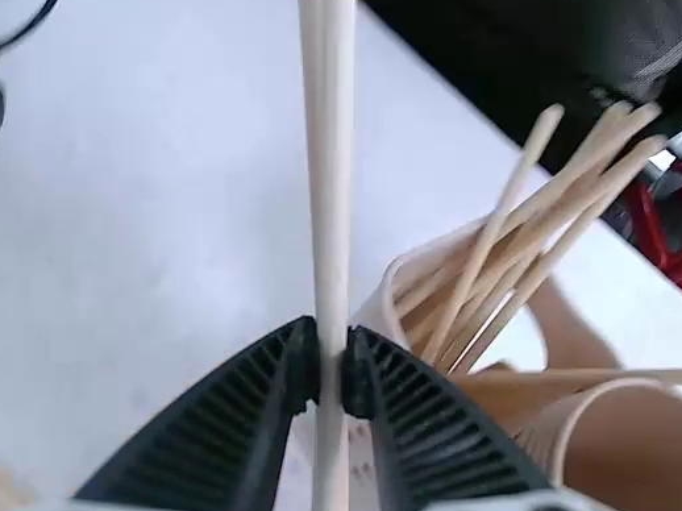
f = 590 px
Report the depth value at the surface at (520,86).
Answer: 69.8 centimetres
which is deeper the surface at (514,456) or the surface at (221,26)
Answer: the surface at (221,26)
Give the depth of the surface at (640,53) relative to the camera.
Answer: 59.5 centimetres
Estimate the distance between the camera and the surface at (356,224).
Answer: 39.5 centimetres
